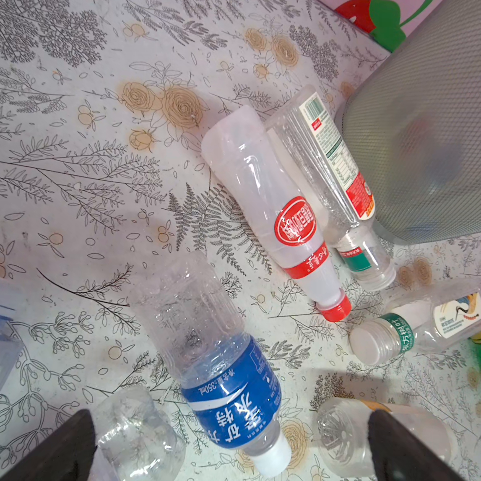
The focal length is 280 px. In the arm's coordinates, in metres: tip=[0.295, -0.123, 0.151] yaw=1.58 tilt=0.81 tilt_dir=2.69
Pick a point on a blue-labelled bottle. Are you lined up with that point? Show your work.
Blue-labelled bottle: pixel (188, 315)
Spot straight below the gripper: (152, 378)
Error right in the picture ≈ 0.026 m
Error up in the picture ≈ 0.045 m
Picture right, in the arm's axes = (cos(yaw), sin(yaw)) = (cos(1.58), sin(1.58)) = (-0.009, 1.000)
Picture up, in the arm's axes = (-sin(yaw), cos(yaw)) = (-1.000, -0.009)
Move = error right × picture right + error up × picture up = 0.026 × (-0.009, 1.000) + 0.045 × (-1.000, -0.009) = (-0.045, 0.026) m
Goal = tip + move = (0.295, -0.123) + (-0.045, 0.026) = (0.250, -0.097) m
Length of the move = √((-0.045)² + 0.026²) = 0.052 m
Lined up (within 0.02 m)? 0.052 ≥ 0.02, so no
